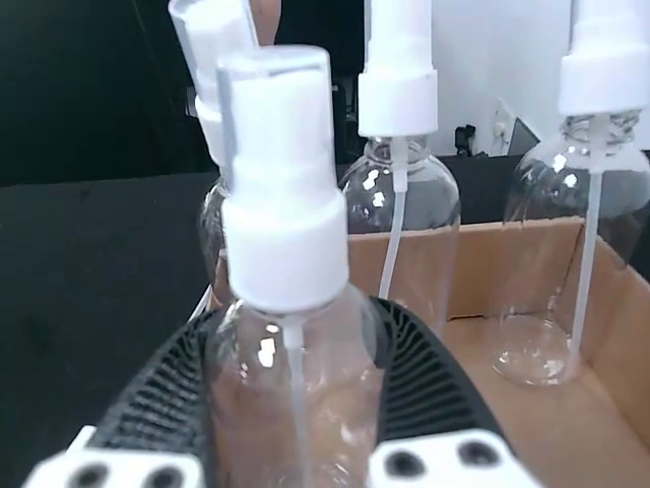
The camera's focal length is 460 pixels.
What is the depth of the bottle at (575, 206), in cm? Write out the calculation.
Actual span: about 12.2 cm
Edges: (510, 378), (642, 34)
Span in the image = sqrt((642 - 510)^2 + (378 - 34)^2) = 368 px
Depth = focal length * actual span / span in the image = 460 * 12.2 / 368 = 15.2 cm
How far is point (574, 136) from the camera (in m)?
0.145
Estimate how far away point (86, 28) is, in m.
0.564
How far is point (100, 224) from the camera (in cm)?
27.3
